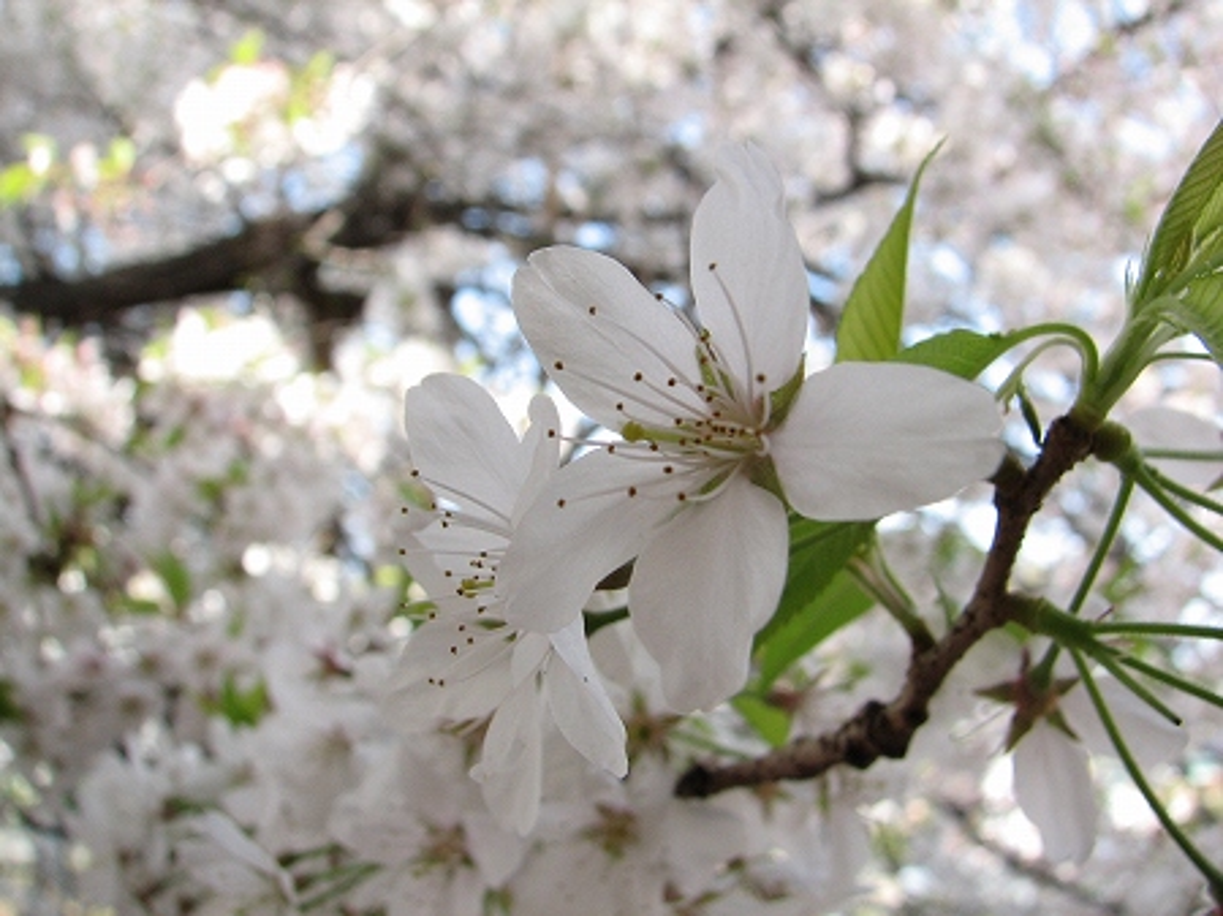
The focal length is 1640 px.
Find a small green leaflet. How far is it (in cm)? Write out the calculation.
Location: (881, 289)
Endpoints: (857, 360), (936, 148)
Size in the image = sqrt((936 - 857)^2 + (360 - 148)^2) = 226 px
Physical size: about 1.8 cm
Depth = focal length * physical size / size in the image = 1640 * 1.8 / 226 = 13.1 cm
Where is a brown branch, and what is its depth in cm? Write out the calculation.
Location: (930, 661)
Endpoints: (702, 797), (1088, 433)
Size in the image = sqrt((1088 - 702)^2 + (797 - 433)^2) = 531 px
Physical size: about 4.6 cm
Depth = focal length * physical size / size in the image = 1640 * 4.6 / 531 = 14.2 cm
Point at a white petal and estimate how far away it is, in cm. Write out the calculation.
Location: (751, 273)
Endpoints: (735, 148), (765, 392)
Size in the image = sqrt((765 - 735)^2 + (392 - 148)^2) = 246 px
Physical size: about 1.8 cm
Depth = focal length * physical size / size in the image = 1640 * 1.8 / 246 = 12.0 cm
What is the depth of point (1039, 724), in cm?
14.9
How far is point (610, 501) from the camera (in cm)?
12.1
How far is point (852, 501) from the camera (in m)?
0.113
